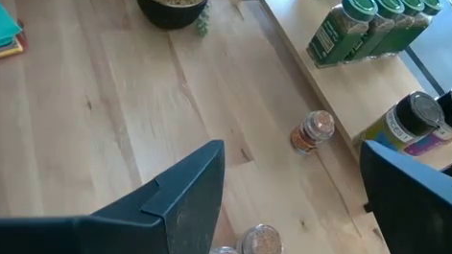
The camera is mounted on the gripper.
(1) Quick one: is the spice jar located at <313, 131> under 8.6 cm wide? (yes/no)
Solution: yes
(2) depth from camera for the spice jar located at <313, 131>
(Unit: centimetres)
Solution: 37.4 cm
